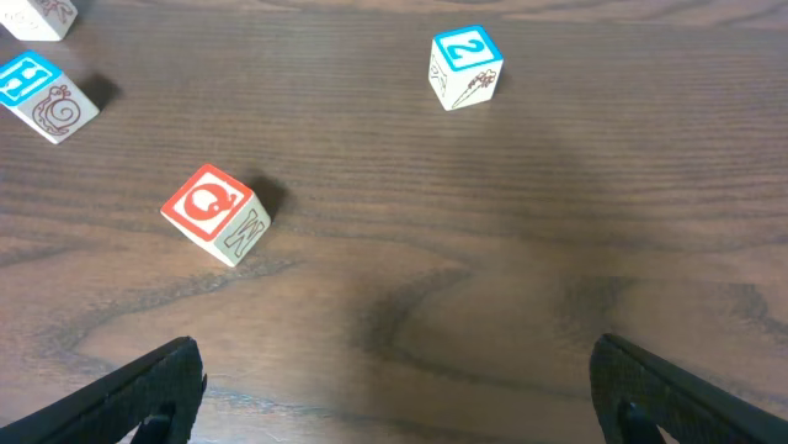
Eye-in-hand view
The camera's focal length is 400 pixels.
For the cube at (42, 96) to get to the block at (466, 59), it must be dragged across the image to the right.
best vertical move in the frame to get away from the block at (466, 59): down
